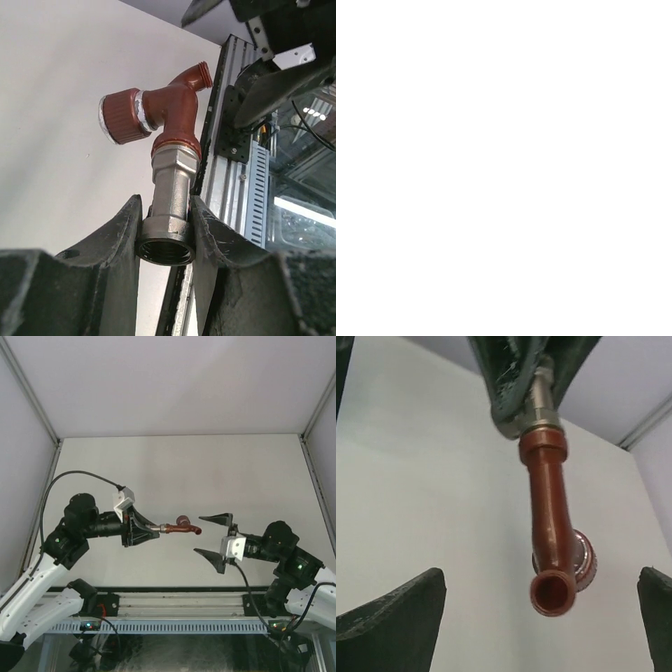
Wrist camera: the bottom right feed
What side-to-side motion aligns the claw with the tap spout @ (552, 590)? (in mm) right 5 mm
